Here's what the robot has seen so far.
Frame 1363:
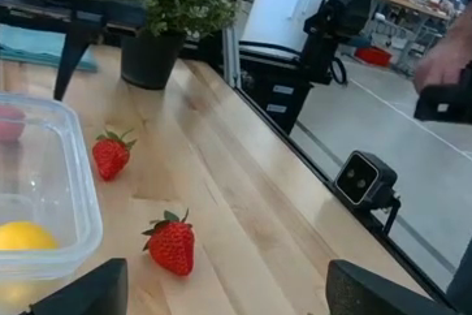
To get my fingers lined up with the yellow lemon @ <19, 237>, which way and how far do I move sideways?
left by 0.103 m
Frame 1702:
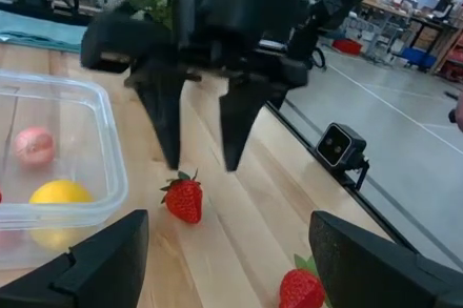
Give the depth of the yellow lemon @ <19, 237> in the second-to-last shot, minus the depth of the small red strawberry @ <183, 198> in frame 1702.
-0.063 m
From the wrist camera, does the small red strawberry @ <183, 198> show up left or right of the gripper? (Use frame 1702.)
left
